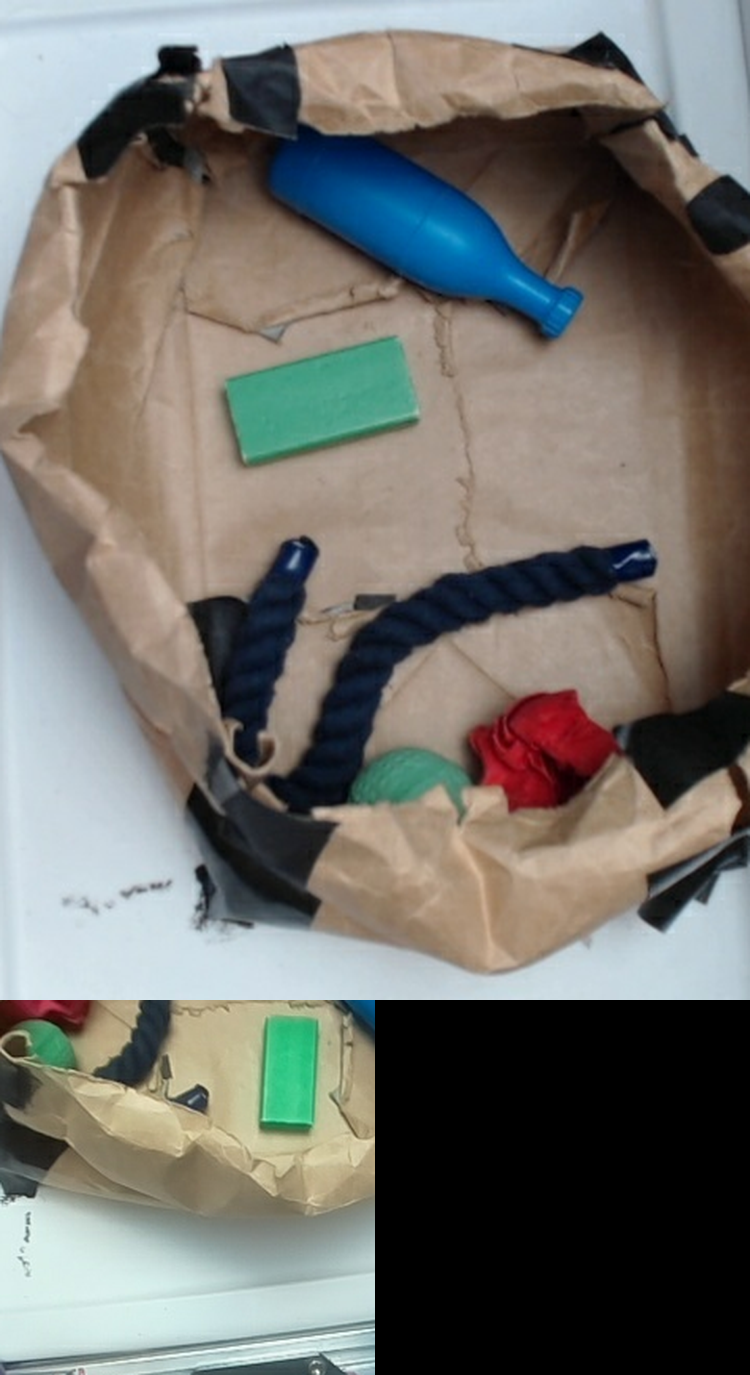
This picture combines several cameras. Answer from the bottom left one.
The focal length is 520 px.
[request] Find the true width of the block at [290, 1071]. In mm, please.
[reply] 30 mm
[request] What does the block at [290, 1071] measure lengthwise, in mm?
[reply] 65 mm
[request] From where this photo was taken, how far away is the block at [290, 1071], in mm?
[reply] 287 mm
